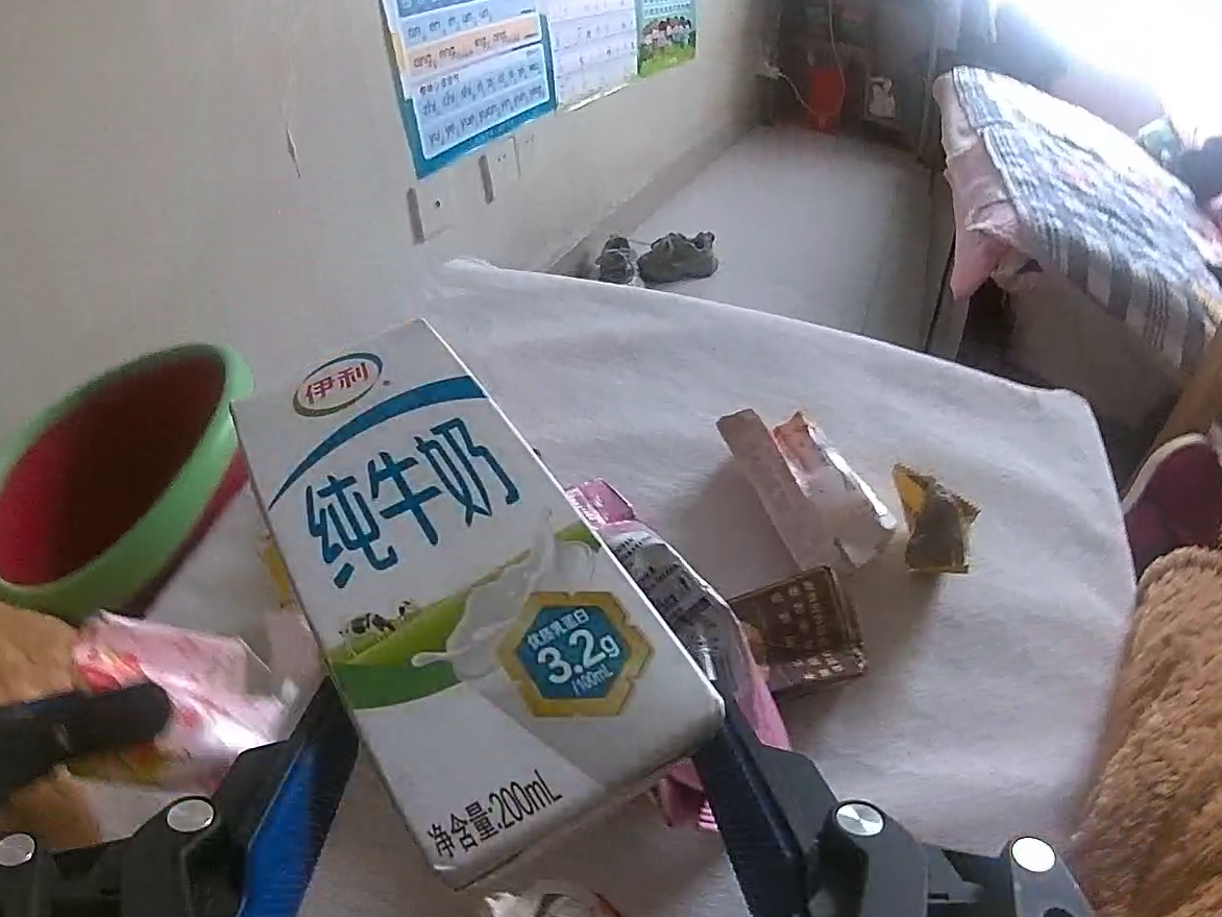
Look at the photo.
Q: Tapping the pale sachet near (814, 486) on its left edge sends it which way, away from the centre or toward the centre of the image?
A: away from the centre
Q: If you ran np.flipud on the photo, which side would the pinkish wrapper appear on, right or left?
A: left
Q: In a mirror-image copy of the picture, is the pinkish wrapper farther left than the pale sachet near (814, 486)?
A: no
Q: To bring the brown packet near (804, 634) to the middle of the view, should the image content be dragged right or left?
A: left
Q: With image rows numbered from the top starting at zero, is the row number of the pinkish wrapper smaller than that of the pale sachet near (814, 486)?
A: no
